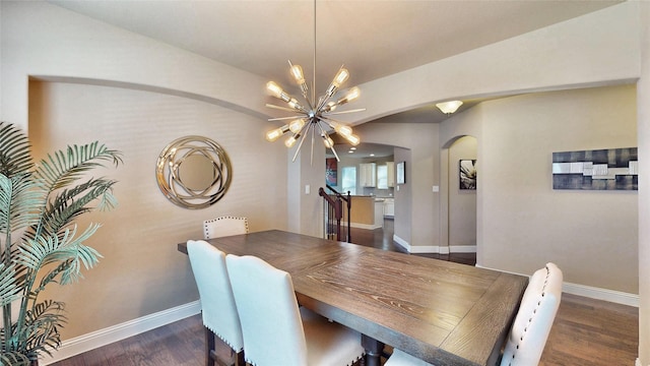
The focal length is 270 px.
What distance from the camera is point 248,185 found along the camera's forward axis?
3.33 metres

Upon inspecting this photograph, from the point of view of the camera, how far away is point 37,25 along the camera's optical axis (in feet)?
6.15

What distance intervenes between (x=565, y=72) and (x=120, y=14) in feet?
11.2

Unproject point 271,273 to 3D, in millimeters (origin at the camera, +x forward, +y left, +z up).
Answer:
(1146, 229, -390)

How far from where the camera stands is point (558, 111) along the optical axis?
3.26 meters

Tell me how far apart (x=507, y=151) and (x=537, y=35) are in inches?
71.2

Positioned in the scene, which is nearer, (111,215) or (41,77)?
(41,77)

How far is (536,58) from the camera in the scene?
85.6 inches

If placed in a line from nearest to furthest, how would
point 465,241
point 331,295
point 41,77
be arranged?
1. point 331,295
2. point 41,77
3. point 465,241

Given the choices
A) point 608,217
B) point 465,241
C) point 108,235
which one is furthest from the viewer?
point 465,241

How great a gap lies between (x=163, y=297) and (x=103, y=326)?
47 centimetres

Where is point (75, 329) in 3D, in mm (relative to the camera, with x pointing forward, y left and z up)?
(2143, 2002, -1179)

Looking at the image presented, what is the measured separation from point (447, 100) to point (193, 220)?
2.90 meters

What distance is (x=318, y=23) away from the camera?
209 centimetres

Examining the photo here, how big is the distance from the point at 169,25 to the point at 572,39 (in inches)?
124

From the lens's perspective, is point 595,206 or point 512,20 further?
point 595,206

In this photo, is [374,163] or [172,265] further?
[374,163]

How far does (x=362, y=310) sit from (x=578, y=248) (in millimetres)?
3483

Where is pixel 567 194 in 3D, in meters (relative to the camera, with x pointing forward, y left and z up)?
(3.21, -2.91, -0.14)

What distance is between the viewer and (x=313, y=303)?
50.4 inches

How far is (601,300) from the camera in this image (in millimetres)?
3006

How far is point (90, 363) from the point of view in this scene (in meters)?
2.04

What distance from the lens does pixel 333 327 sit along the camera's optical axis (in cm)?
152
